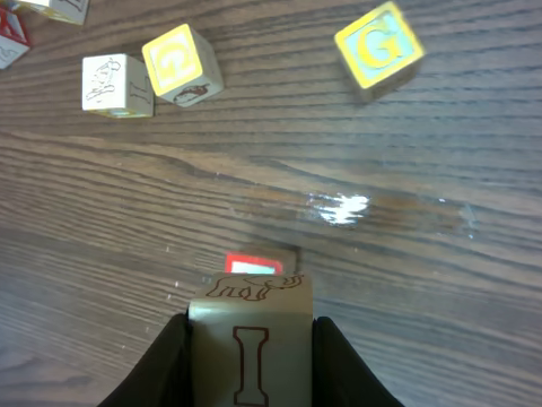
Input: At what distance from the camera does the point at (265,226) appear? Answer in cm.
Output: 21.2 centimetres.
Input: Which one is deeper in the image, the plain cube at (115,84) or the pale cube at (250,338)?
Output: The plain cube.
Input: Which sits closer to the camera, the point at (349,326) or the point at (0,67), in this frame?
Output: The point at (349,326).
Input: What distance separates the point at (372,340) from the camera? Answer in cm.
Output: 19.7 centimetres.
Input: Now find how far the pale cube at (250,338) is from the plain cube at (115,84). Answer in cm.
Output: 17.6 centimetres.
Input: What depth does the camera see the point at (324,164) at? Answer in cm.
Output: 20.1 centimetres.
